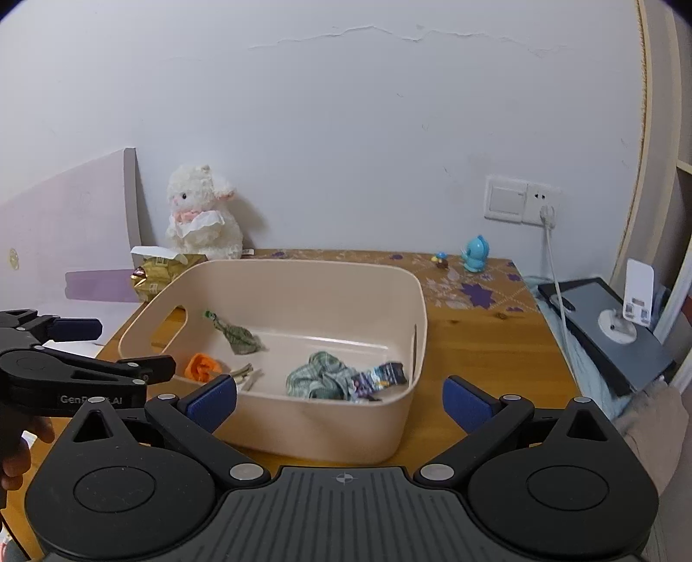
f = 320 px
true distance the wall socket at (539, 205) to point (437, 333) (mm)	379
farther of the dark tablet at (592, 306) and the wooden table at (475, 346)	dark tablet
measured depth of the small blue toy at (475, 253) (mm)	561
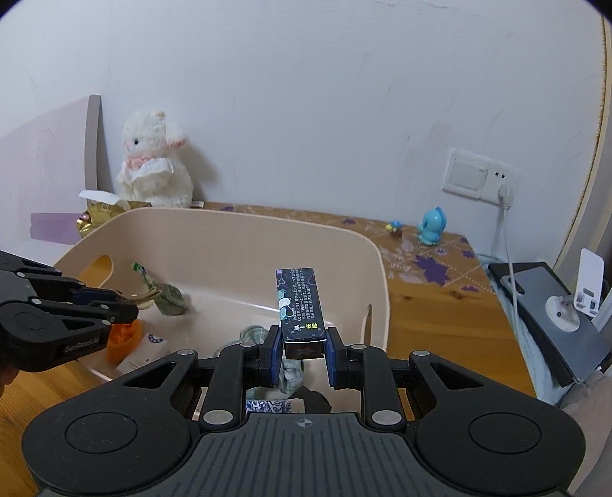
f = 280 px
true distance the wood bench at (432, 305) to the wall socket at (479, 173) (mm)	306
farther of point (502, 162) and the white packet at (142, 352)	point (502, 162)
measured depth of the wood bench at (432, 305) (mm)	360
